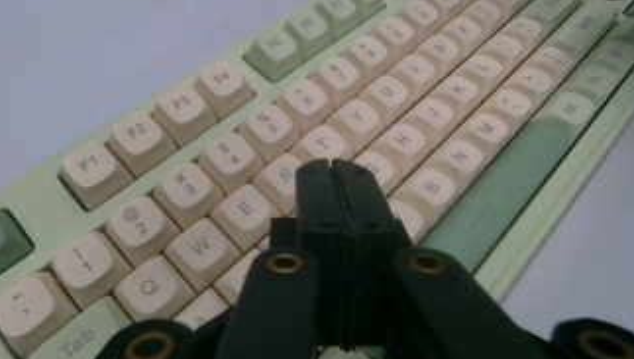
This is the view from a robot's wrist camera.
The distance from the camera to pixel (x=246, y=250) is 136 mm.
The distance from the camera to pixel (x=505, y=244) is 149 mm.
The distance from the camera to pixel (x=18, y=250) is 124 mm.
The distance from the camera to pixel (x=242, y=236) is 135 mm.
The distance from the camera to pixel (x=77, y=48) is 216 mm.
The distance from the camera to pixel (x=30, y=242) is 130 mm.
